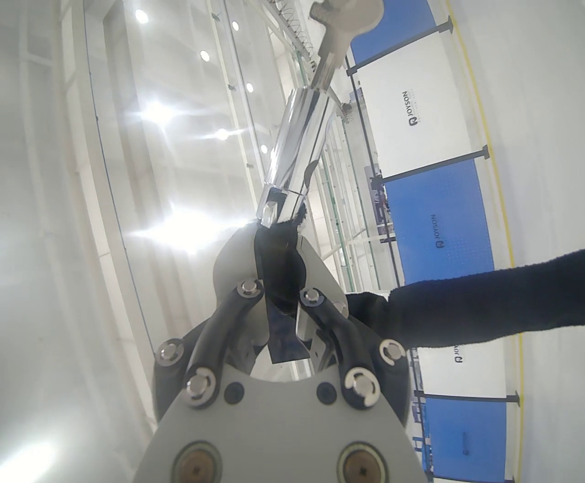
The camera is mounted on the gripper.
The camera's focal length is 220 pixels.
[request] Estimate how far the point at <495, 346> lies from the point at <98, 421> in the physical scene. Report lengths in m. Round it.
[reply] 4.87m
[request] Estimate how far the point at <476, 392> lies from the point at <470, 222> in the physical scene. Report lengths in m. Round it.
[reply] 2.14m
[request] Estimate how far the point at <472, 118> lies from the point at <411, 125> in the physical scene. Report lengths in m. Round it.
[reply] 0.62m
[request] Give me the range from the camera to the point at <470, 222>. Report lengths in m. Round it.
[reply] 2.36m
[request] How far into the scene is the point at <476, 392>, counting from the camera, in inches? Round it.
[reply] 99in
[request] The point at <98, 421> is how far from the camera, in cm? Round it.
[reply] 244cm
